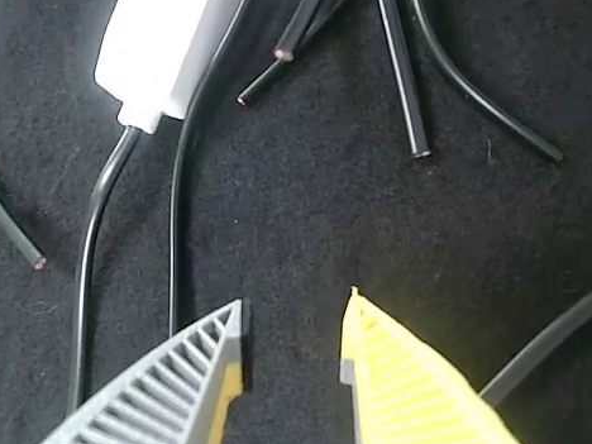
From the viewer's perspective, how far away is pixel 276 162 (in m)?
0.162

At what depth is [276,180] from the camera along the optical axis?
161 millimetres

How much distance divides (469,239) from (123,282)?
3.86 inches

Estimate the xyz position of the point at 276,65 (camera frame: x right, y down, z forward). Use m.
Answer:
(-0.006, -0.045, 0.164)

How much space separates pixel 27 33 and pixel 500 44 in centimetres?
15.4

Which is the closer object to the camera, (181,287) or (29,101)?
(181,287)

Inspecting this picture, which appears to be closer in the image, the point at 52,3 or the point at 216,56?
the point at 216,56

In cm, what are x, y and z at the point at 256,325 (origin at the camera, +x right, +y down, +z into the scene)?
(-1.1, 2.8, 15.4)

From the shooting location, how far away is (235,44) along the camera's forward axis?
0.172 m

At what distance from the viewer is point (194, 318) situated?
16.0cm

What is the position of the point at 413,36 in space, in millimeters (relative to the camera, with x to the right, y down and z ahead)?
(31, -50, 157)

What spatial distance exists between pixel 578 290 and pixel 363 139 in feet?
0.208

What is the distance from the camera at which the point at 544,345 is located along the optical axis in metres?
0.133

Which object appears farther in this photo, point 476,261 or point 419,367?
point 476,261

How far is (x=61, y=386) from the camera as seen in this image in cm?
16.8

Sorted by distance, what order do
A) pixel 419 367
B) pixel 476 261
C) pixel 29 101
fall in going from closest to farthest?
pixel 419 367
pixel 476 261
pixel 29 101

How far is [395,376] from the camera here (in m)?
0.100

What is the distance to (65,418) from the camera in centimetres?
16.6

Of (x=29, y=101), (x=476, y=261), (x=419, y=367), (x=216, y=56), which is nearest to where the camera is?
(x=419, y=367)

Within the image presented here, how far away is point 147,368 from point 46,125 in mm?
116

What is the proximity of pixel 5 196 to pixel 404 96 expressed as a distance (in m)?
0.131

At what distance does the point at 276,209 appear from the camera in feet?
0.522

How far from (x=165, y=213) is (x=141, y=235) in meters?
0.010
